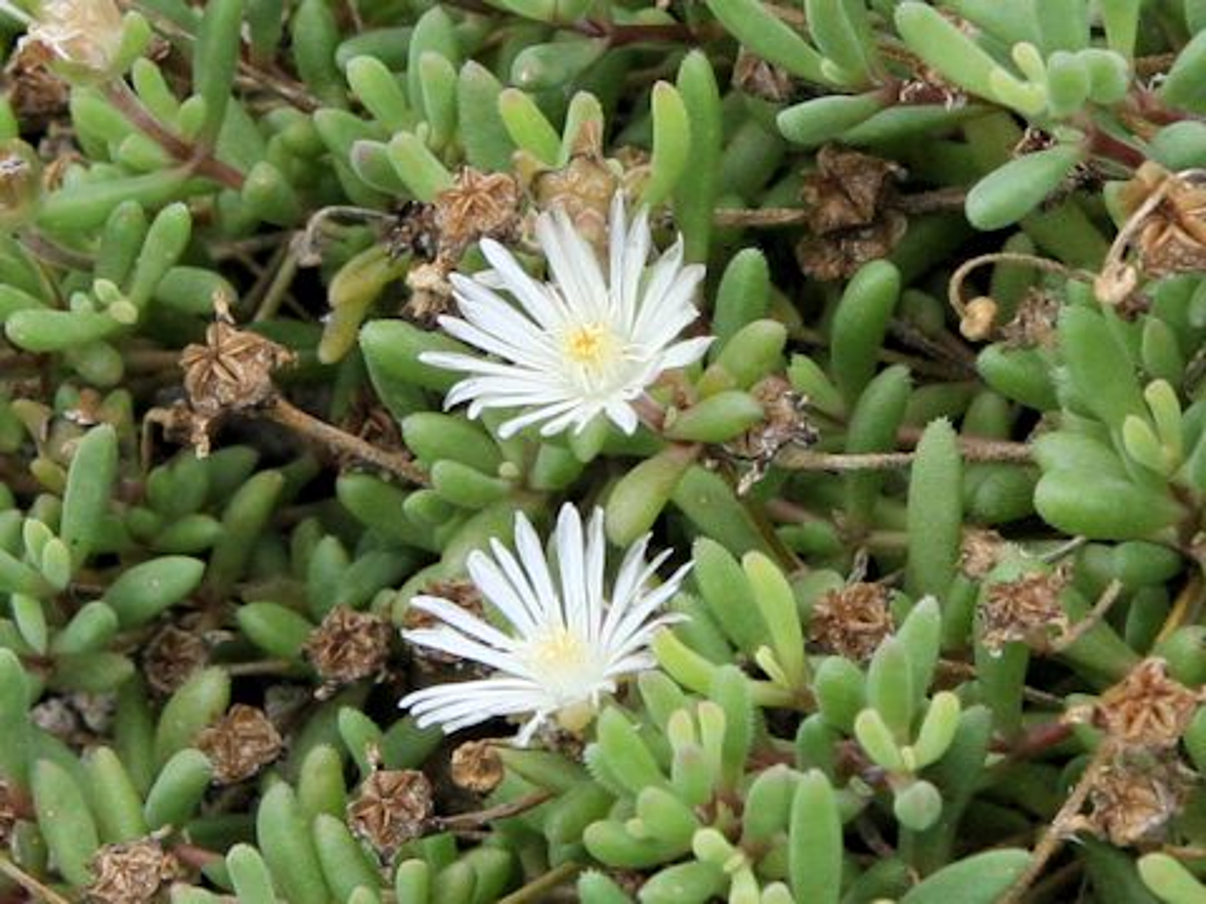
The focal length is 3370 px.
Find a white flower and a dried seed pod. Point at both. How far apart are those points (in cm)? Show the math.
White flower: pixel (546, 629), depth ≈ 22.7 cm
Dried seed pod: pixel (1136, 797), depth ≈ 21.2 cm
Gap across the image ≈ 3.9 cm
Depth gap = 22.7 − 21.2 = 1.5 cm
Straight-line distance = √(gap across the image² + depth gap²) = √(3.9² + 1.5²) = 4.2 cm
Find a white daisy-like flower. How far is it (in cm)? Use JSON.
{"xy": [574, 327], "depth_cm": 23.0}
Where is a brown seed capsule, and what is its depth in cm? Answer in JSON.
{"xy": [229, 372], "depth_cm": 24.6}
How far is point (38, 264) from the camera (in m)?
0.265
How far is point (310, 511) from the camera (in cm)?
27.2
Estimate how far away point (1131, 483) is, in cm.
22.0
